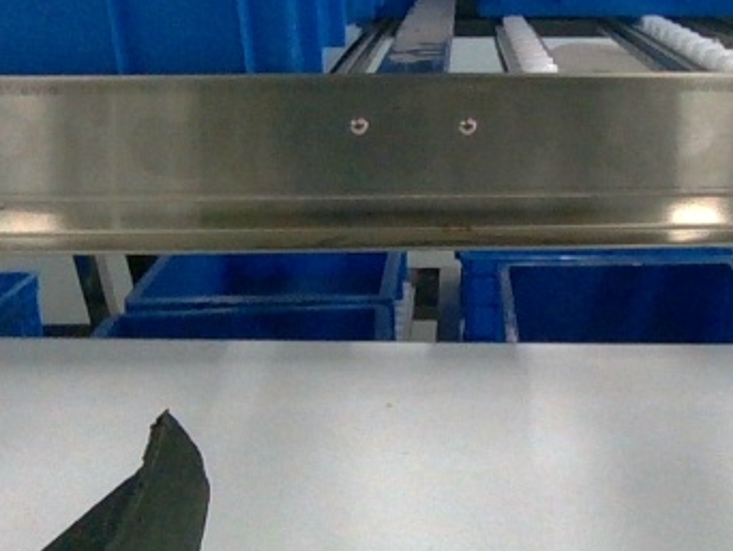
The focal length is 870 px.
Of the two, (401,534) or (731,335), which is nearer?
(401,534)

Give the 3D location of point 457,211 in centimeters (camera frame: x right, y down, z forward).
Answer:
(5.1, -3.6, 48.2)

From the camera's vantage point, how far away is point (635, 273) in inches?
47.29

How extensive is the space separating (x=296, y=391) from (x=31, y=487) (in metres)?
0.147

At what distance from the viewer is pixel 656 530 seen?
0.413 m

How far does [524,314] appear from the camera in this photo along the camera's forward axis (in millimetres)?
1240

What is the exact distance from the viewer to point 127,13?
0.465m

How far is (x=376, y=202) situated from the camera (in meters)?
0.482

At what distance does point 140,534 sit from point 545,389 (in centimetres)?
45.1

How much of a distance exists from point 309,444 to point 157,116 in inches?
7.57

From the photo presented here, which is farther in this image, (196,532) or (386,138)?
(386,138)

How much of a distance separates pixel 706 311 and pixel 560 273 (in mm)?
223

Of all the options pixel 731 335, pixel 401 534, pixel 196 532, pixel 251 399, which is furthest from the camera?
pixel 731 335

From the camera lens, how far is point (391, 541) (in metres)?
0.422

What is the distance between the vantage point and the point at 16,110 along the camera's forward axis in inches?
18.61

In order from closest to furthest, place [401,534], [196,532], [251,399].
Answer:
[196,532], [401,534], [251,399]

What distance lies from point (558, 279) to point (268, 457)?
805mm

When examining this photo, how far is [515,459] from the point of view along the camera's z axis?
464mm

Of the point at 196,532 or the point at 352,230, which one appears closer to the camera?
the point at 196,532

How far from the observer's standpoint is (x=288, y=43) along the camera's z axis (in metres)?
0.460

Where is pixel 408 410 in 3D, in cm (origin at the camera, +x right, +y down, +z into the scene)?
(2.5, 7.9, 50.6)

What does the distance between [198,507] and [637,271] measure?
1.171m

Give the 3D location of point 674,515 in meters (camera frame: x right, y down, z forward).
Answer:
(0.154, 0.122, 0.420)
